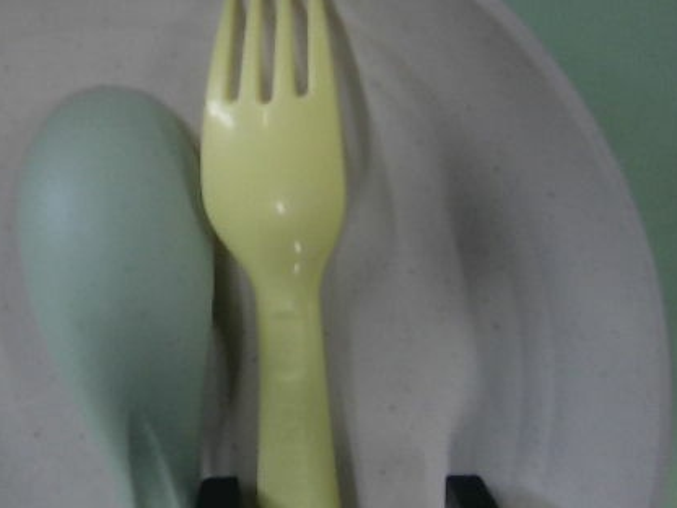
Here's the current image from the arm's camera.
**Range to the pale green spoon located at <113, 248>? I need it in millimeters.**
Approximately 136mm.

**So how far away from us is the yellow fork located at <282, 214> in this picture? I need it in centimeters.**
Looks like 13.2cm.

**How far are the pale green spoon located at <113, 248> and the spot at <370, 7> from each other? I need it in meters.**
My estimate is 0.064m.

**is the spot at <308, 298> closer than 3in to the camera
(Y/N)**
N

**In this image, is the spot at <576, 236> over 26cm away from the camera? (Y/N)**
N

